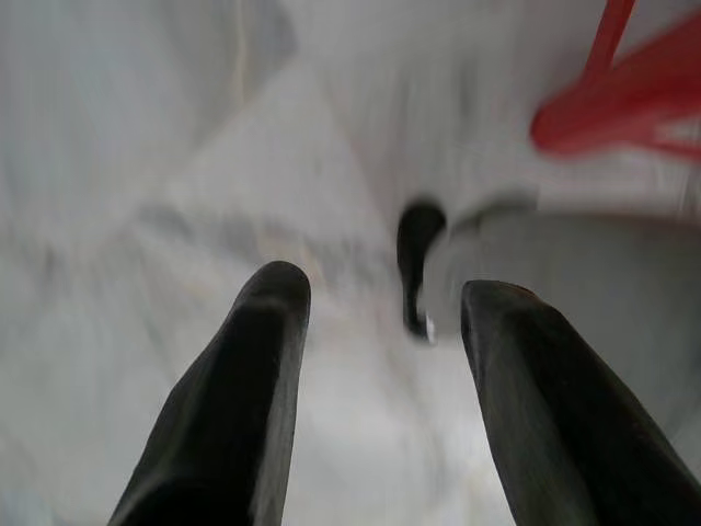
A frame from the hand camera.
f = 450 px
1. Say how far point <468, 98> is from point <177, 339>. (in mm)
545 millimetres
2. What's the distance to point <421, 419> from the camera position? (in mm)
Point <421, 419> sits about 675 millimetres away.
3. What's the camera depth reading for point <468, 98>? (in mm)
It's 605 millimetres away.
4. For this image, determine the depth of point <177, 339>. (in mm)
It's 674 millimetres away.
